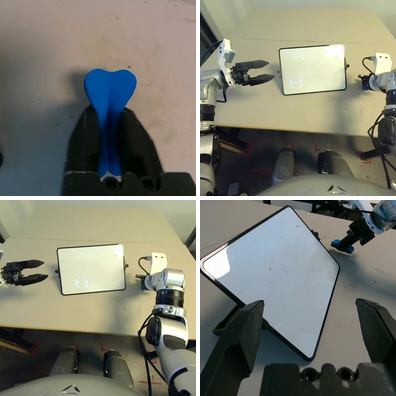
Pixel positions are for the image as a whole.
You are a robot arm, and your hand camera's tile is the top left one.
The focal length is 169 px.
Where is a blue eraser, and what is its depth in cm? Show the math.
Location: (110, 88)
Edges: (106, 173), (111, 71)
Size in the image = √((111 − 106)² + (173 − 71)²) = 102 px
Real size ≈ 6.3 cm
Distance from the camera = focal length × real size ÷ size in the image = 169 × 6.3 ÷ 102 = 10.4 cm
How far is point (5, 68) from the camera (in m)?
0.121
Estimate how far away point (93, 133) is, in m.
0.088
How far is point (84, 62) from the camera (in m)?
0.120
